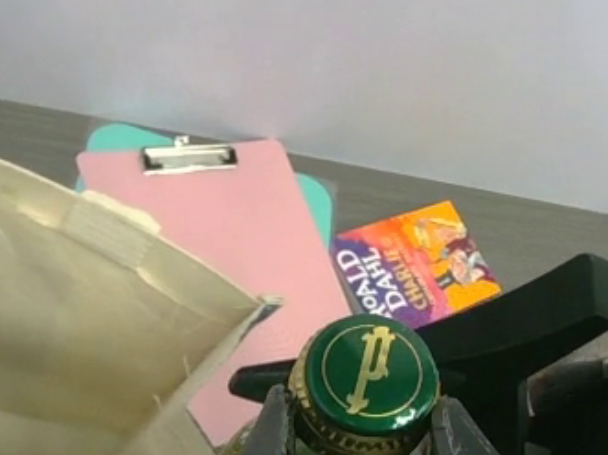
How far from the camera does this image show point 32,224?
362mm

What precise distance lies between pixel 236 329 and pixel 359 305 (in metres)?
0.407

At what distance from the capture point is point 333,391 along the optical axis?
0.414 ft

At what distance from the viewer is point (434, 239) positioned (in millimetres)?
834

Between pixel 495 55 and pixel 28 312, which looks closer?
pixel 28 312

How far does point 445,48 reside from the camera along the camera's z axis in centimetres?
72.0

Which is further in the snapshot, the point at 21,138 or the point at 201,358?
the point at 21,138

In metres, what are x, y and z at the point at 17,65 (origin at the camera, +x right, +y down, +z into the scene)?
(-0.251, -0.141, 0.690)

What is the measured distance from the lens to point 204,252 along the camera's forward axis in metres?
0.713

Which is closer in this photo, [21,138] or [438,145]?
[21,138]

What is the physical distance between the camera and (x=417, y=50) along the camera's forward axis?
71.9 centimetres

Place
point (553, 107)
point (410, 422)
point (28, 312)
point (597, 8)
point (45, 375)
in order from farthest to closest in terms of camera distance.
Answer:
point (553, 107) → point (597, 8) → point (45, 375) → point (28, 312) → point (410, 422)

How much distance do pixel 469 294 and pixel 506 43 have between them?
0.276 meters

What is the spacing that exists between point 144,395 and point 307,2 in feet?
1.226

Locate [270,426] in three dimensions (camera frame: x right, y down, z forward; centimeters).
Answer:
(-0.5, 3.2, 11.5)

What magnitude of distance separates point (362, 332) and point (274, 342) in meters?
0.561

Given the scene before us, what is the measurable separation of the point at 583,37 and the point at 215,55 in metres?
0.364

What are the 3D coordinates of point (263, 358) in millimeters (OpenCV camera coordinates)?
(-37, 123, 672)

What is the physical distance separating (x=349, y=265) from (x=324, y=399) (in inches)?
25.21

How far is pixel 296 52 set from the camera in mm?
708

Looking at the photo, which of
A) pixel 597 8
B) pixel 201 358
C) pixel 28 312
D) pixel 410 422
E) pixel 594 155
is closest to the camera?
pixel 410 422

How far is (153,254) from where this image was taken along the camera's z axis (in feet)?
1.161

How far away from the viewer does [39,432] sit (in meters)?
0.561
